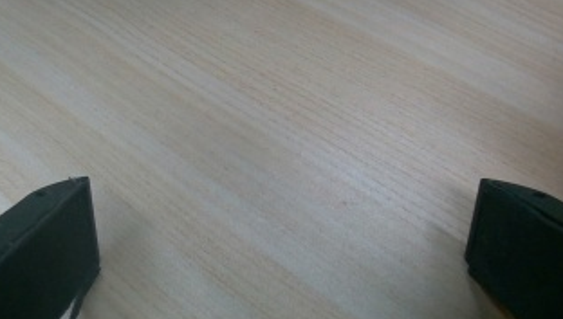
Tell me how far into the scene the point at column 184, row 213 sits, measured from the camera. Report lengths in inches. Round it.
Around 4 inches.
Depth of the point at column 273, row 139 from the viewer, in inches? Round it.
Around 5 inches.
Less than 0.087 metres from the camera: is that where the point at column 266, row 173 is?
No.
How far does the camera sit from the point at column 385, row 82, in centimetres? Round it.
Around 13 centimetres.
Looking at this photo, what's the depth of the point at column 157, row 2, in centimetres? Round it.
Around 14 centimetres.
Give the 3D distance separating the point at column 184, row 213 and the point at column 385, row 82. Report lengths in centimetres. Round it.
Around 7 centimetres.
